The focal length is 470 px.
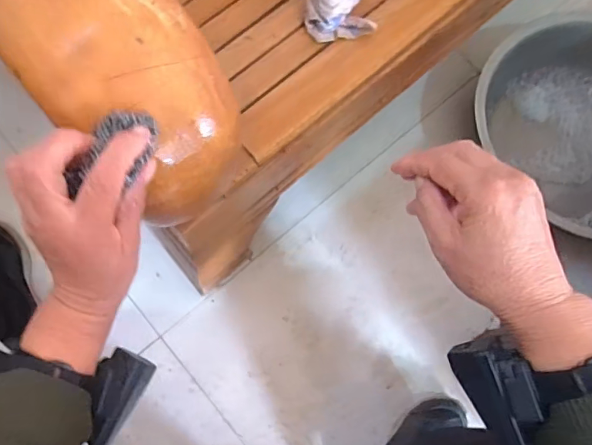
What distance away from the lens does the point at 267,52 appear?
0.574 metres

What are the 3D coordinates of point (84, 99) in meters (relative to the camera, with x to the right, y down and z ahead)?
(-0.137, -0.079, 0.292)

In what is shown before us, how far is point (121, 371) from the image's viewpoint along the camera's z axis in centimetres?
33.1

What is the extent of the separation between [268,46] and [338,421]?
61.6 centimetres

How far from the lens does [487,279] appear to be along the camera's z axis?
31.3cm

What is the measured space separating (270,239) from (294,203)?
3.24 inches

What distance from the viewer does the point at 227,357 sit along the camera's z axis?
32.36 inches

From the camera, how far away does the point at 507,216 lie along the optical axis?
1.002 ft

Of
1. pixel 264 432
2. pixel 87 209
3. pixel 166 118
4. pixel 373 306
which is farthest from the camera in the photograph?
pixel 373 306

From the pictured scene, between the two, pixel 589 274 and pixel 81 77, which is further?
pixel 589 274

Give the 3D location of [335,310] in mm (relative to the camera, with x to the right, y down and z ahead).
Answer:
(67, 162, 863)

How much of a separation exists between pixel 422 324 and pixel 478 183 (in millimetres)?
597

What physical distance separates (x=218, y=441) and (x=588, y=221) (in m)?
0.768

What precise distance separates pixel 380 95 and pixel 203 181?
399 mm

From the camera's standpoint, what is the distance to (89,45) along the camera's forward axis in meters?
0.289

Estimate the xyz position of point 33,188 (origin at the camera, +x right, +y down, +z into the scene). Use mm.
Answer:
(-154, -20, 257)

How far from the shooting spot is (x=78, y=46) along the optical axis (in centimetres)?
28.8

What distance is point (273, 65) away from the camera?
1.871 ft

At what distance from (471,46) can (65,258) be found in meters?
0.993

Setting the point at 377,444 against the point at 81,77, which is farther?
the point at 377,444

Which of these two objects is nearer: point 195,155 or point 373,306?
point 195,155

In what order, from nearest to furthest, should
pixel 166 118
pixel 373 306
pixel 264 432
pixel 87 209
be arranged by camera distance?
pixel 87 209, pixel 166 118, pixel 264 432, pixel 373 306

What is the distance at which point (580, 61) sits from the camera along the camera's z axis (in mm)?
990
